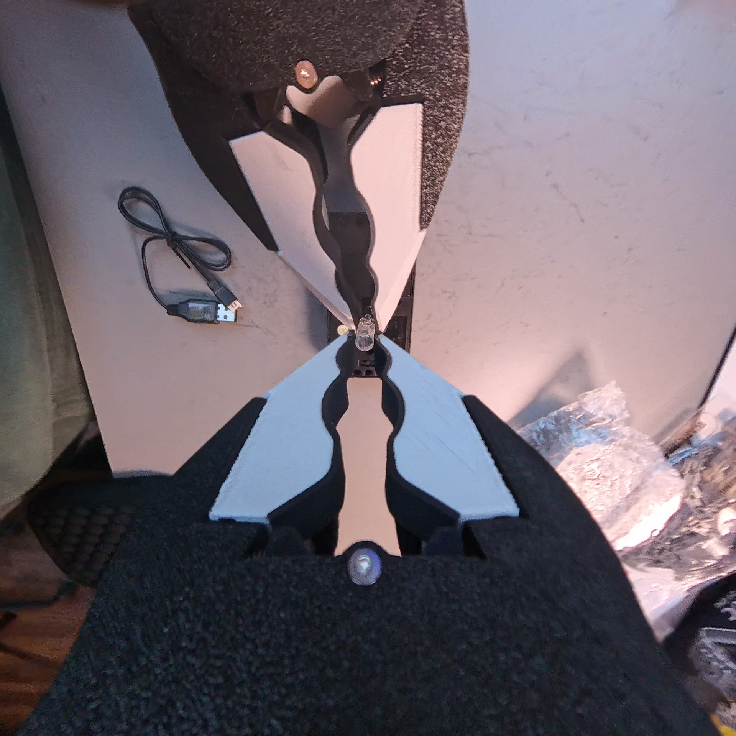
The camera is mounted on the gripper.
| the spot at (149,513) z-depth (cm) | 6.3 |
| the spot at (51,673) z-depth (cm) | 164.5 |
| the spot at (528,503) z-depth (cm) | 6.6 |
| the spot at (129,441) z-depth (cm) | 26.8 |
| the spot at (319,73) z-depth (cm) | 8.8 |
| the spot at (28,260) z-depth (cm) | 19.0 |
